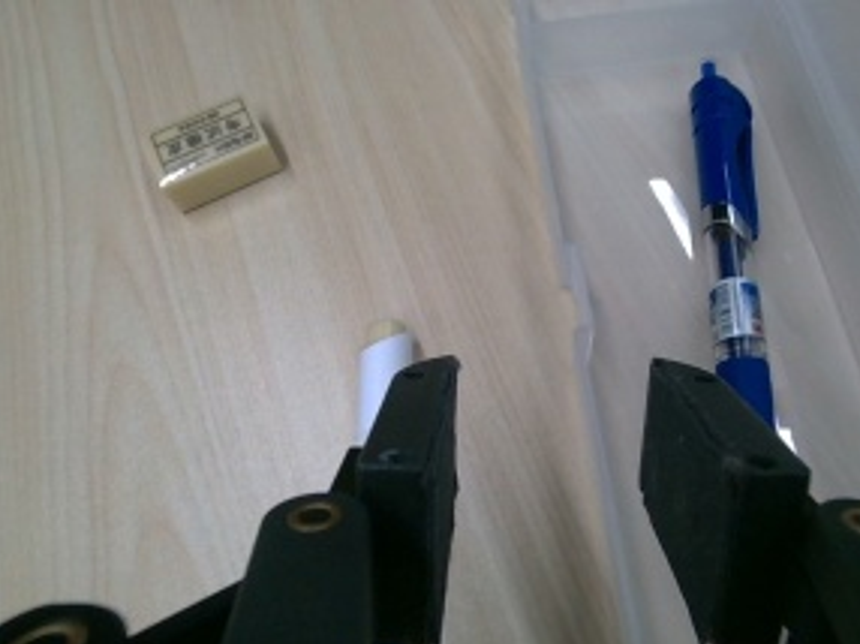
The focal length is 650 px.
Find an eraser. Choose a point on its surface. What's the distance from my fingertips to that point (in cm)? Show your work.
Where the fingertips would meet: at (537, 411), depth ≈ 11.2 cm
Eraser: at (215, 154), depth ≈ 17.9 cm
Forward = object depth - fingertip depth = 17.9 - 11.2 = 6.7 cm
Right of the fingertips ≈ -8.4 cm
Down from the fingertips ≈ -6.6 cm
Straight-line distance = √(forward² + right² + down²) = √(6.7² + (-8.4)² + (-6.6)²) = 12.6 cm
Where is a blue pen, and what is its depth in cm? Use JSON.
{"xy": [720, 103], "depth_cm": 17.7}
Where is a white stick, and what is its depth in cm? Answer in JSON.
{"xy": [386, 353], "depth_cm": 15.4}
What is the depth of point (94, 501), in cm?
15.5
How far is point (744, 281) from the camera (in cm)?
15.4
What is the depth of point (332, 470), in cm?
15.5
